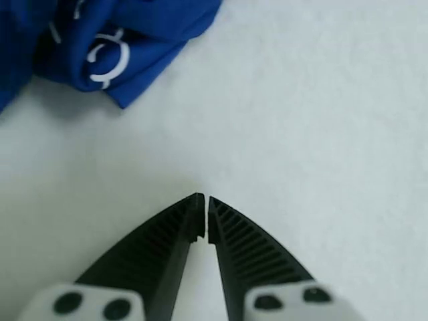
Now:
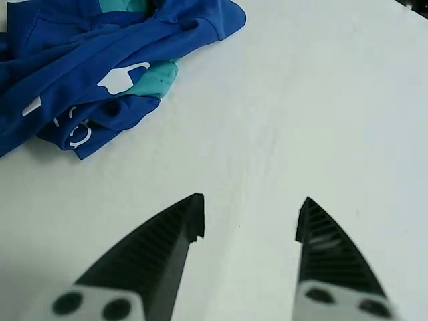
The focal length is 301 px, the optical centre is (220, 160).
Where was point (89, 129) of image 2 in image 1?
[124, 46]
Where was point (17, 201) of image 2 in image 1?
[33, 192]
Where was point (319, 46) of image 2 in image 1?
out of view
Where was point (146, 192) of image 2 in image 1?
[244, 153]
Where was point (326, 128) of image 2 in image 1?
out of view
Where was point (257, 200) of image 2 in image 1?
out of view
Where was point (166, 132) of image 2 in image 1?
[264, 36]
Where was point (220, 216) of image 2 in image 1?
[390, 183]
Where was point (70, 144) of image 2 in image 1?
[93, 77]
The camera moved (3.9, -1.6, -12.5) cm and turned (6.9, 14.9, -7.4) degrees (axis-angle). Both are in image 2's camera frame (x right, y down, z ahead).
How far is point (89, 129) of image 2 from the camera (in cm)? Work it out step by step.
In image 1: (124, 46)
Lens distortion: small
With the camera's turn undone = (124, 46) rotated by (-6.9, -14.9, 7.4) degrees = (50, 58)
Parallax in y = 58 - 129 = -71 px
Pixels from centre = 58 - 160 = -102 px
Depth = (focal length * move down - pixels from centre * move ahead) / parallax = (301 * (-1.6) - (-102) * (-12.5)) / (-71) = (-481.6 - 1275) / (-71) = -1756.6 / (-71) = 24.7 cm
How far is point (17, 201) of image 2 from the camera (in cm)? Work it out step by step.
In image 1: (33, 192)
Lens distortion: small
With the camera's turn undone = (33, 192) rotated by (-6.9, -14.9, 7.4) degrees = (-111, 205)
Parallax in x = -111 - 17 = -128 px
Pixels from centre = -111 - 220 = -331 px
Depth = (focal length * move right - pixels from centre * move ahead) / parallax = (301 * 3.9 - (-331) * (-12.5)) / (-128) = (1173.9 - 4137.5) / (-128) = -2963.6 / (-128) = 23.2 cm
